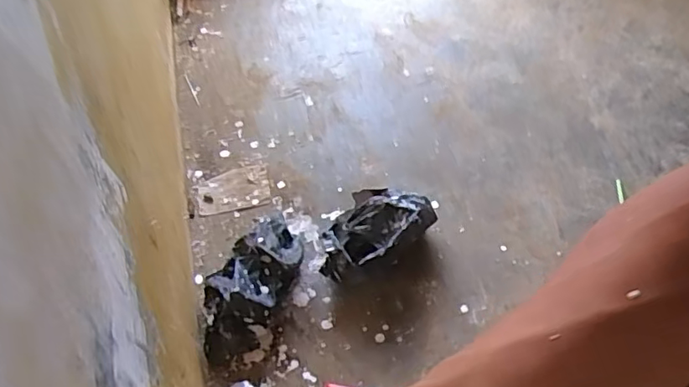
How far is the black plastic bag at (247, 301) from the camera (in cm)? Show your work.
Endpoints: (275, 215), (216, 369)
Physical size ≈ 24.9 cm
Apparent size = sqrt((275 - 216)^2 + (369 - 215)^2) = 165 px
Focal length ≈ 560 px
Distance = focal length * physical size / apparent size = 560 * 24.9 / 165 = 84.5 cm
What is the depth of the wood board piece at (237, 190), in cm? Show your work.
Endpoints: (194, 198), (269, 182)
Physical size ≈ 13.8 cm
Apparent size = sqrt((269 - 194)^2 + (198 - 182)^2) = 77 px
Distance = focal length * physical size / apparent size = 560 * 13.8 / 77 = 100.4 cm
